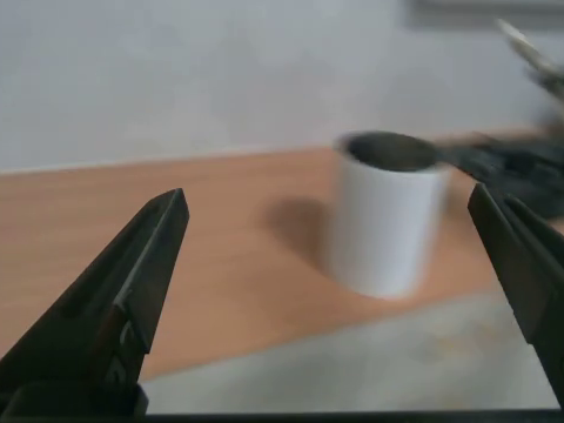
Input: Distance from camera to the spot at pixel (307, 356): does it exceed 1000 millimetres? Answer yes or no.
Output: No
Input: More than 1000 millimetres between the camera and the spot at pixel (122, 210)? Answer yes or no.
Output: No
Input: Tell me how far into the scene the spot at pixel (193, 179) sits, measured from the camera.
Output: 843 millimetres
